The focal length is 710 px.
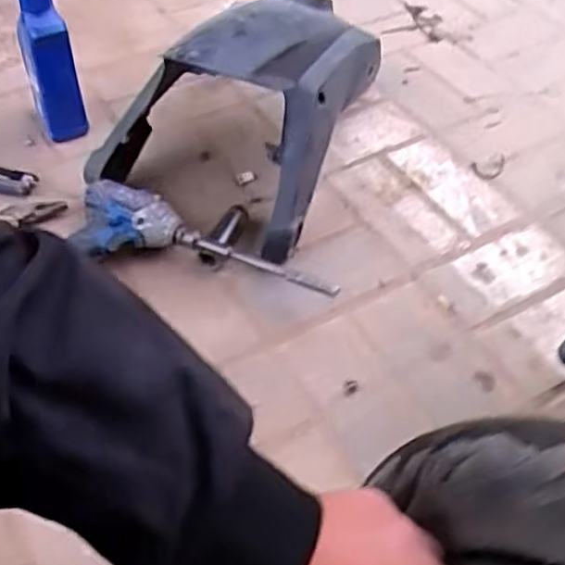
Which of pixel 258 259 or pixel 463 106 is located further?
pixel 463 106

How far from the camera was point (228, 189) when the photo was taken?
0.917 meters

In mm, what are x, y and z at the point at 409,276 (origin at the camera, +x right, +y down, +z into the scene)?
(147, -8, 836)

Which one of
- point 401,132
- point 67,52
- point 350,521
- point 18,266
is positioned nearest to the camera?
point 18,266

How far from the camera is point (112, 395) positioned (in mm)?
293

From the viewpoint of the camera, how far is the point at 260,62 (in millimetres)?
772

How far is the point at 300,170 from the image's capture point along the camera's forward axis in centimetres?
82.1

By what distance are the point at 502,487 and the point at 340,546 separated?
0.281 feet

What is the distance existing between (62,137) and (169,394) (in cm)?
69.3

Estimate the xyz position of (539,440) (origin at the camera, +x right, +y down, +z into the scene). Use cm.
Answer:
(12.5, 7.6, 36.5)

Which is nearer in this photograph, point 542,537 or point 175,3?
point 542,537

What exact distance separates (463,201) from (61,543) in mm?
609

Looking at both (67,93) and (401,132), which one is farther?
(401,132)

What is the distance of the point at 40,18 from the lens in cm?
80.4

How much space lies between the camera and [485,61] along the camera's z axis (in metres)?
1.109

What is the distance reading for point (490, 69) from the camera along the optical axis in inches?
42.99

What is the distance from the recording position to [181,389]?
12.36 inches

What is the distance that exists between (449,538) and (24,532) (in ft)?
1.265

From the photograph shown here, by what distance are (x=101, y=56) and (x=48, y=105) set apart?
0.165m

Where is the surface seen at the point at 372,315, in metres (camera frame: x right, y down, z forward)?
(0.100, 0.035, 0.802)

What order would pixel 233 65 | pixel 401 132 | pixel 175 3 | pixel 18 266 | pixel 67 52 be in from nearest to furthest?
pixel 18 266 → pixel 233 65 → pixel 67 52 → pixel 401 132 → pixel 175 3

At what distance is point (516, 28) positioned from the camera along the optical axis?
1.161 metres

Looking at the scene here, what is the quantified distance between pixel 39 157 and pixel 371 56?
0.467 m
